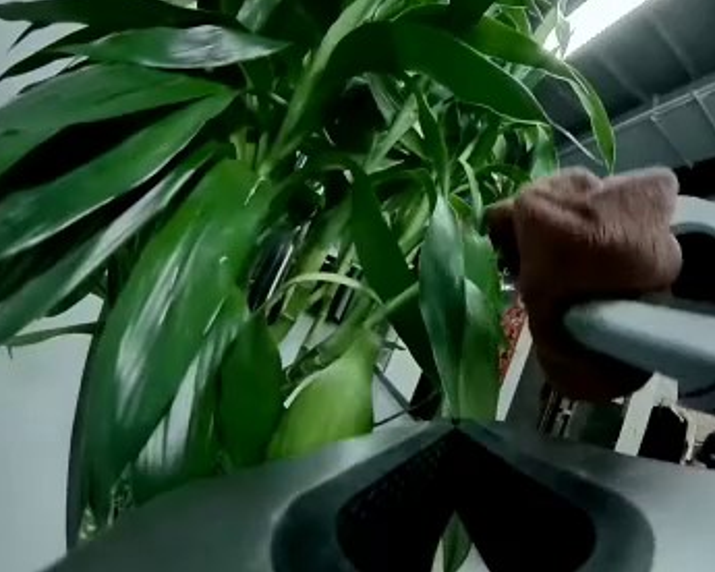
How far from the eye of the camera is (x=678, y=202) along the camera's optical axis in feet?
0.315

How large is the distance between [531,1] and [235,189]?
0.767 feet

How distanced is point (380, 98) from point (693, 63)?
237.9 centimetres

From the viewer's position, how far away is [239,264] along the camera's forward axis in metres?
0.150

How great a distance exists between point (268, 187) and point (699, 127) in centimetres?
241.4

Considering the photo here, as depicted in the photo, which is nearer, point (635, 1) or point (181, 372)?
point (181, 372)

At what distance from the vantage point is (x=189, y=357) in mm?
127

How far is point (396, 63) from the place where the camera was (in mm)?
194

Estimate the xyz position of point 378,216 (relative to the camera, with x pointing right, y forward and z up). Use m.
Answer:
(0.012, 0.203, 0.045)

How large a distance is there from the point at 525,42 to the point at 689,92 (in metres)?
2.095

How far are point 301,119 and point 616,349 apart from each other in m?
0.252

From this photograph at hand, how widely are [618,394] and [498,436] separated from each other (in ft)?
0.275

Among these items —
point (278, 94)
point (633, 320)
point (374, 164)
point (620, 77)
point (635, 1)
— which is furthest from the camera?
point (620, 77)

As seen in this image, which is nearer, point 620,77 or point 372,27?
point 372,27

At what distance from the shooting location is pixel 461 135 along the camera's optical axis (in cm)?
30.3

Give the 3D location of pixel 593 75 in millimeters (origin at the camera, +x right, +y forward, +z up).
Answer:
(1594, 1528, 1550)

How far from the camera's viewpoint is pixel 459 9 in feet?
0.668

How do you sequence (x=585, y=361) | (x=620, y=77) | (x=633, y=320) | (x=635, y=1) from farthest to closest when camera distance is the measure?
1. (x=620, y=77)
2. (x=635, y=1)
3. (x=585, y=361)
4. (x=633, y=320)

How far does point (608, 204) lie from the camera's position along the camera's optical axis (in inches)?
2.66

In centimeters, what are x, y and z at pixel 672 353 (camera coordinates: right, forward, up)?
(11.0, 7.4, -2.7)

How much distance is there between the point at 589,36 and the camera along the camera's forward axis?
1129 mm

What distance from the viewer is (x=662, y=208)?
0.064 metres

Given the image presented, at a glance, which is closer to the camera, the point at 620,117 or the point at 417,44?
the point at 417,44
